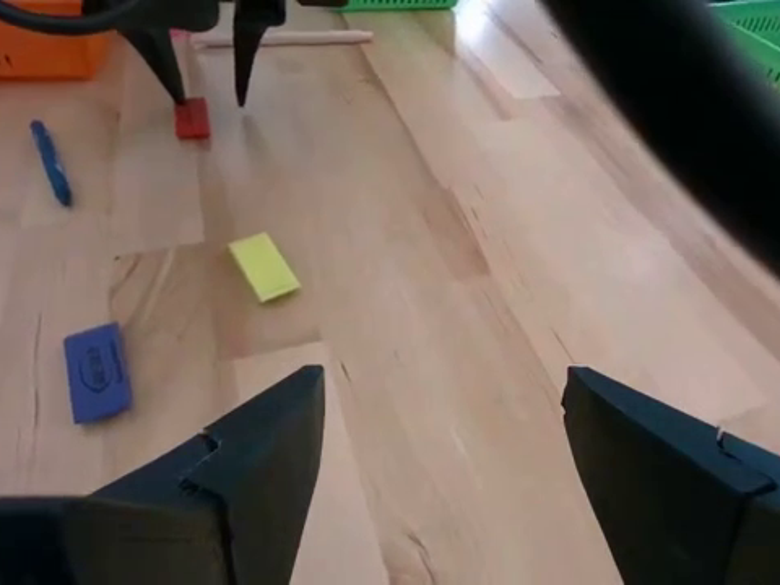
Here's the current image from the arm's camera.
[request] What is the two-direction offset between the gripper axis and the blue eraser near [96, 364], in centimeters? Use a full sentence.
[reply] The gripper should go 13.6 centimeters to the left and 4.8 centimeters down.
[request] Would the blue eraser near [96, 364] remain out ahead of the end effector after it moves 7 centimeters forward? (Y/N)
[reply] Y.
